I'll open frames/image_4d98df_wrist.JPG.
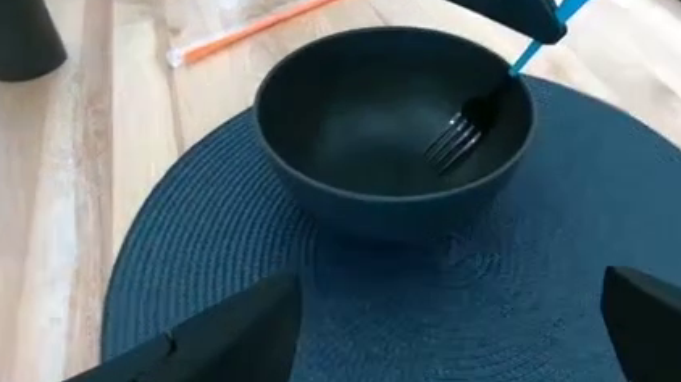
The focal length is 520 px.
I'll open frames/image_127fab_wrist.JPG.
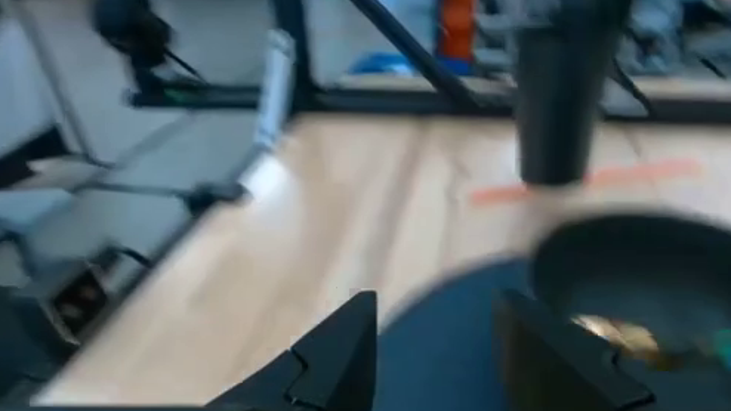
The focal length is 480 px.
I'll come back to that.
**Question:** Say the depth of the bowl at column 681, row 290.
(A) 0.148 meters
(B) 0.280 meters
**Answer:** (B)

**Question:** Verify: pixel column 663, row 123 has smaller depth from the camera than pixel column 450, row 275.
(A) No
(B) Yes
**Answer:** (A)

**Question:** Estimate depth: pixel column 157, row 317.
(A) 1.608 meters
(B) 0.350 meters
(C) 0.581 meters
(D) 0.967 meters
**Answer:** (B)

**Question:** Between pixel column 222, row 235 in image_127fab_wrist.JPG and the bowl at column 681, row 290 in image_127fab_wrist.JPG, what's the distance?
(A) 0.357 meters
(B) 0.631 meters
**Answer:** (A)

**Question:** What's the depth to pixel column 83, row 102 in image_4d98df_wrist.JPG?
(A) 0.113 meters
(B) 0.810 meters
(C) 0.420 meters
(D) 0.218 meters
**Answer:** (C)

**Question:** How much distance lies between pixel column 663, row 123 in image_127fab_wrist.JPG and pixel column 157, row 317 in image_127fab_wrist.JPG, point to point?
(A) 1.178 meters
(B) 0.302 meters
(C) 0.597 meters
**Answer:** (C)

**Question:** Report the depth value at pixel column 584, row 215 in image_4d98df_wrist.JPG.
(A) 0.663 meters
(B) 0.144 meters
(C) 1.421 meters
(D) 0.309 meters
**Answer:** (D)

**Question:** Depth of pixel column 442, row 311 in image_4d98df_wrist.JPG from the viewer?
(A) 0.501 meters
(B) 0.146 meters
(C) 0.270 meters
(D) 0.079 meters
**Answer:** (C)

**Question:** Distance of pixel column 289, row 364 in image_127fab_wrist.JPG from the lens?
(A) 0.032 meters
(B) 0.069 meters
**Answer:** (B)

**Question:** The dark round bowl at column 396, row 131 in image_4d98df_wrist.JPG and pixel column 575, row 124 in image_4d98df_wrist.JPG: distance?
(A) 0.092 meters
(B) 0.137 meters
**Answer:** (B)

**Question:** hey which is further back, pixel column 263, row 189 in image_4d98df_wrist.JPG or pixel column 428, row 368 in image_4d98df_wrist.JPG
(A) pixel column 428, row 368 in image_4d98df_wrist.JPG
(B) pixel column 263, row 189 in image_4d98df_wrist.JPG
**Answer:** (B)

